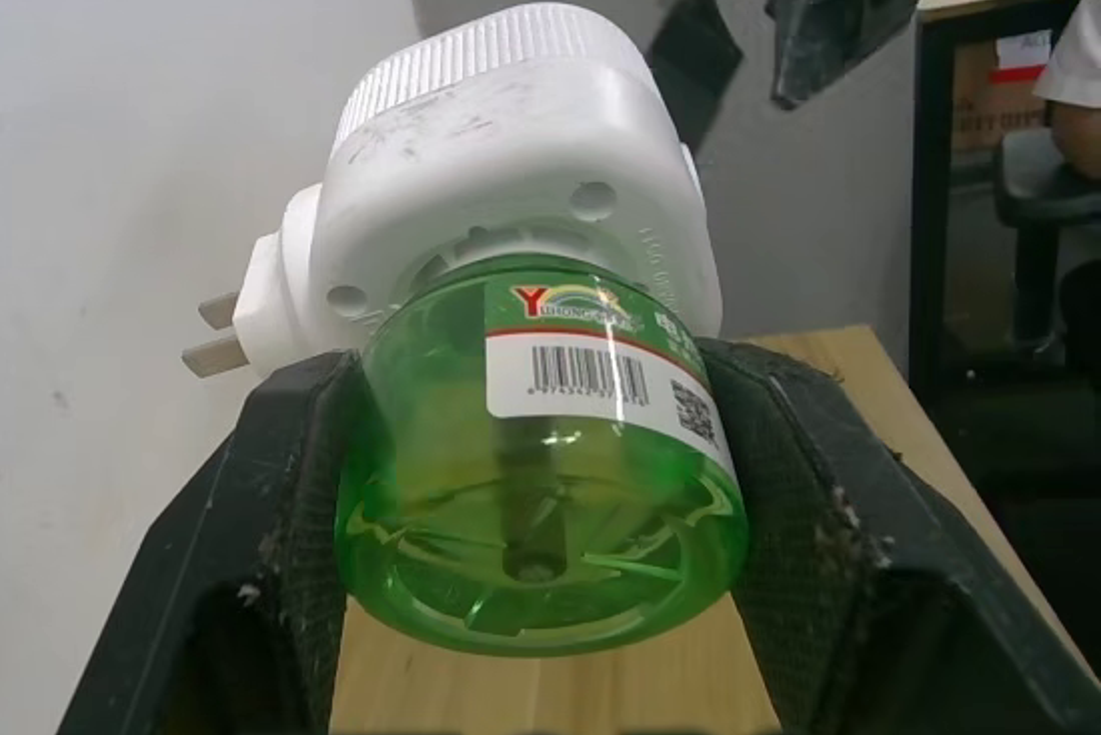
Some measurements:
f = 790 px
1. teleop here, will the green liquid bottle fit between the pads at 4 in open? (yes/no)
yes
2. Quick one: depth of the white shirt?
31.6 in
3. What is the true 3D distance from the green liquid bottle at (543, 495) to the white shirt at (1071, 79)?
39.3 in
